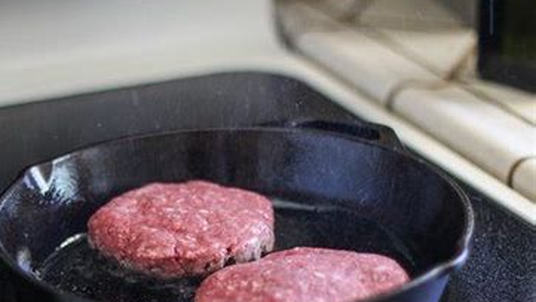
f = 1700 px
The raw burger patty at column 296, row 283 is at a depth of 952 mm.
